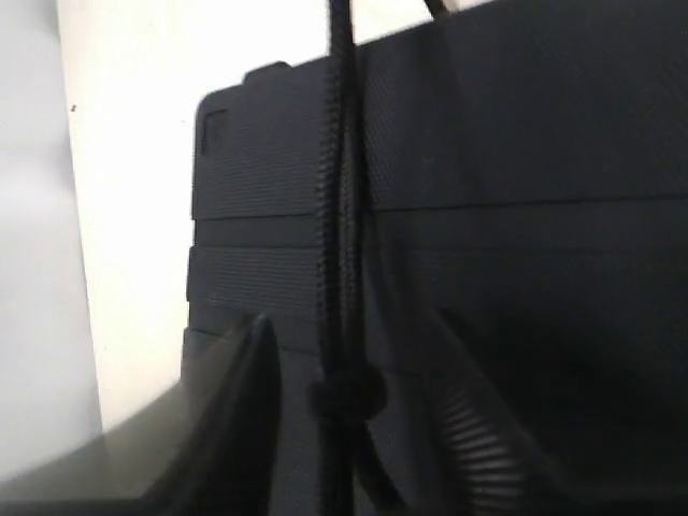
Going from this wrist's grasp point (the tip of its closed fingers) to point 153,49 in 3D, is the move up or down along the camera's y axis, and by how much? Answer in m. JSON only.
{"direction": "up", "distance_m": 0.168}

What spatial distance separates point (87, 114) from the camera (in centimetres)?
46.5

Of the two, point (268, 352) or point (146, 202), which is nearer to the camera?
point (268, 352)

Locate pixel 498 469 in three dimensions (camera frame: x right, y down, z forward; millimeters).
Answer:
(21, 31, 71)

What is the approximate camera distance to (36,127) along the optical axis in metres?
0.486

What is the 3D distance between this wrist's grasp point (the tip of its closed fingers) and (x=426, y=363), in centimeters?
1.8

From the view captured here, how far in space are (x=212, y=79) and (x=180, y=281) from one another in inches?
5.26

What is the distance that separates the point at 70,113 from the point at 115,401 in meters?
0.264

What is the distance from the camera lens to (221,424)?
0.076m

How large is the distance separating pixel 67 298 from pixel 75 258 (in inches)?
1.44

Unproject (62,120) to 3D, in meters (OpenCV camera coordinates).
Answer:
(-0.264, -0.107, 0.505)

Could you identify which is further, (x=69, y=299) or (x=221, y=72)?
(x=69, y=299)

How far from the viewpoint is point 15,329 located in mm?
412

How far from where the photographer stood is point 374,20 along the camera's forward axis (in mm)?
253

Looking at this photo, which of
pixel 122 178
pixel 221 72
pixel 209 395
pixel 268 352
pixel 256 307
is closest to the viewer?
pixel 209 395

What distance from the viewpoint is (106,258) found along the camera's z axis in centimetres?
42.7

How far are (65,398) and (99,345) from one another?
4.6cm

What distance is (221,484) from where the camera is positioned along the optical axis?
75 millimetres

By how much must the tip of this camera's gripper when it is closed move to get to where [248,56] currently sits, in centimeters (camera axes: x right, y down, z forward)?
(-5.7, -13.8, 19.8)

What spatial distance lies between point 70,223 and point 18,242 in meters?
0.045

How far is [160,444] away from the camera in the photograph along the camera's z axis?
66mm

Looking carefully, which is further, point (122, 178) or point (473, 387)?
point (122, 178)

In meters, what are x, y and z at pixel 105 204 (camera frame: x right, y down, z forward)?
(-0.192, -0.024, 0.433)

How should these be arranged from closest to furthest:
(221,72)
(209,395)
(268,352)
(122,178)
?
(209,395), (268,352), (221,72), (122,178)

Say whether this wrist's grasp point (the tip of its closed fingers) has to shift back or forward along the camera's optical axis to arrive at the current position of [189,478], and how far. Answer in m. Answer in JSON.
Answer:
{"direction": "back", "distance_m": 0.060}

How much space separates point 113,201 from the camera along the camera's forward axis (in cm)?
42.4

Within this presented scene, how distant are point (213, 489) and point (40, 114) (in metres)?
0.518
